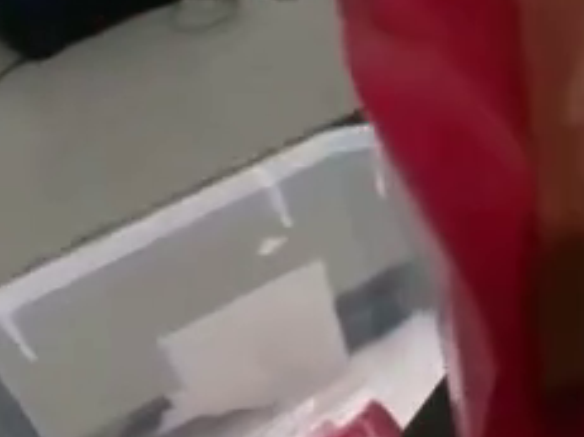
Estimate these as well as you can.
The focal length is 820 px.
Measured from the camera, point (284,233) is 0.278 metres away.
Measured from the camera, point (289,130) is 2.225 metres away.
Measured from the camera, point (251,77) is 2.442 metres away.
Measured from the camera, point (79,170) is 2.285 metres away.
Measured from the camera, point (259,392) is 0.313 metres away.
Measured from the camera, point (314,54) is 2.461 metres away.
